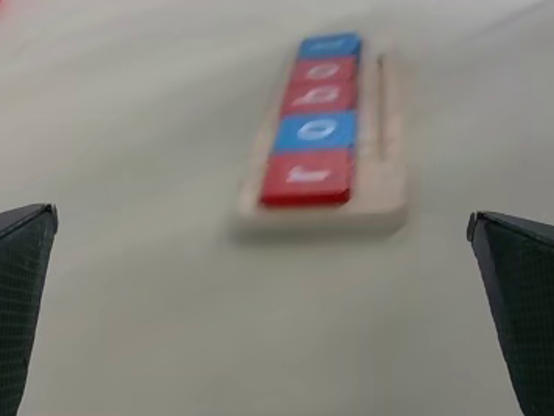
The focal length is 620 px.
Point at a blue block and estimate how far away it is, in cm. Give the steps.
Pixel: (316, 130)
Opposite edges: (278, 133), (355, 129)
Span in pixels = √((355 - 278)² + (133 - 129)²) = 77 px
Real span ≈ 3.2 cm
Distance = focal length · real span / span in pixels = 620 · 3.2 / 77 = 25.8 cm
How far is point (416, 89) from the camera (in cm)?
29.1
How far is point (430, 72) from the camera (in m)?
0.30
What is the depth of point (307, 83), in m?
0.31
